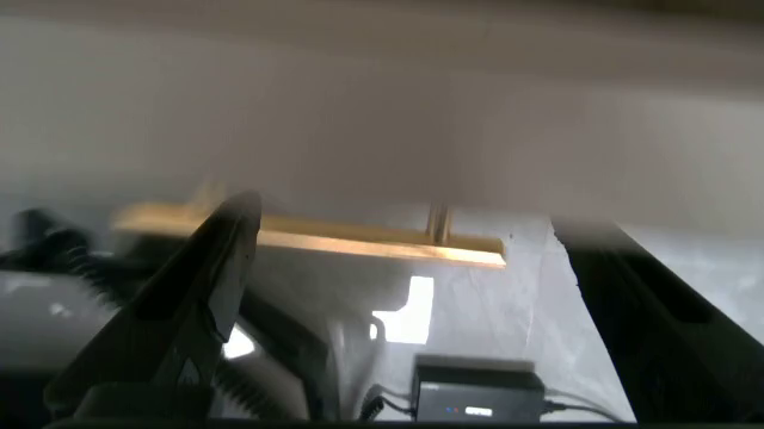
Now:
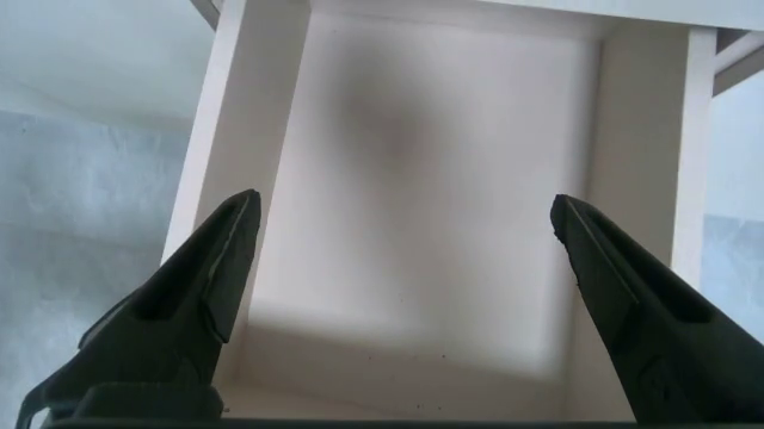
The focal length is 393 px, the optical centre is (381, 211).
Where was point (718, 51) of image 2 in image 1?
out of view
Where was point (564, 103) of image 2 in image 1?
out of view
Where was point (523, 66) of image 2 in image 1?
out of view
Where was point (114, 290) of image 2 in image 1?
out of view
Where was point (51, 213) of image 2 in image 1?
out of view
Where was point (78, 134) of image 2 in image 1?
out of view
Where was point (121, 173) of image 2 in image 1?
out of view
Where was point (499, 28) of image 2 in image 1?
out of view
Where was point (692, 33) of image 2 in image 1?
out of view
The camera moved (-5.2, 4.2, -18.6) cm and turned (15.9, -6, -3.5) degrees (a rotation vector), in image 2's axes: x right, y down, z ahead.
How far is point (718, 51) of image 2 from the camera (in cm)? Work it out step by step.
In image 1: out of view, so can't triangulate
Estimated depth: about 24.3 cm
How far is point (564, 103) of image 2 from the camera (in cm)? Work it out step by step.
In image 1: out of view, so can't triangulate
Estimated depth: about 36.7 cm
